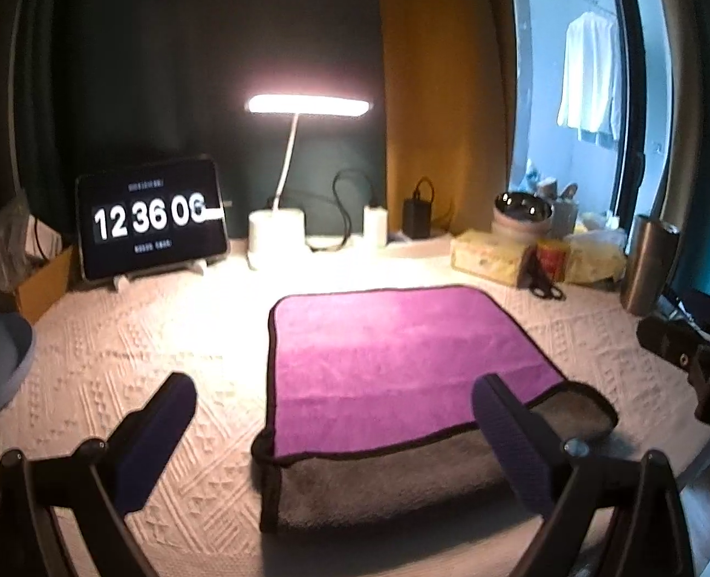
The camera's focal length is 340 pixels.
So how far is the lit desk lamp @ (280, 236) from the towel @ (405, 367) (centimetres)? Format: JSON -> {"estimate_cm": 31.3}
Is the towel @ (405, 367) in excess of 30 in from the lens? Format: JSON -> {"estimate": false}
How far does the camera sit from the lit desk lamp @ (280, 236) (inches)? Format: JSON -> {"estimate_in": 20.7}
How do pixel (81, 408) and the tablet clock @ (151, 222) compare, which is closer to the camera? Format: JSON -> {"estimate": "pixel (81, 408)"}
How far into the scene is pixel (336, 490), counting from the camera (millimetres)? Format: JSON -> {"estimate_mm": 184}
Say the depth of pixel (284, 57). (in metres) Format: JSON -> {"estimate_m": 0.441}
